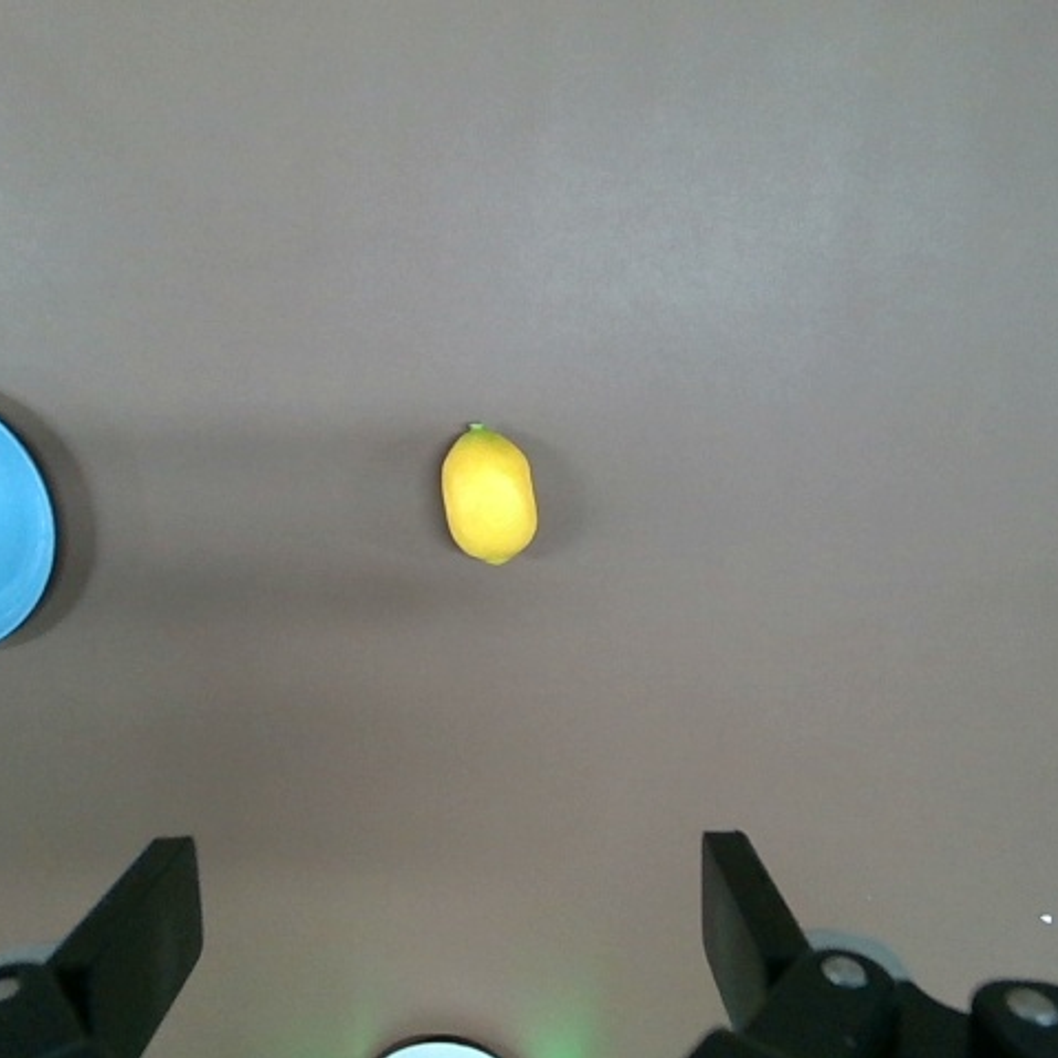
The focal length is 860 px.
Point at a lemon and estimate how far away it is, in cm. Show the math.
Position in the image: (487, 480)
Opposite edges: (476, 424), (499, 561)
Apparent size = sqrt((499 - 476)^2 + (561 - 424)^2) = 139 px
Physical size: about 9.2 cm
Depth = focal length * physical size / apparent size = 860 * 9.2 / 139 = 56.9 cm
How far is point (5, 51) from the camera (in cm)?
53.6
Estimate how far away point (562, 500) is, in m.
0.60
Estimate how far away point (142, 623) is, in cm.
62.4
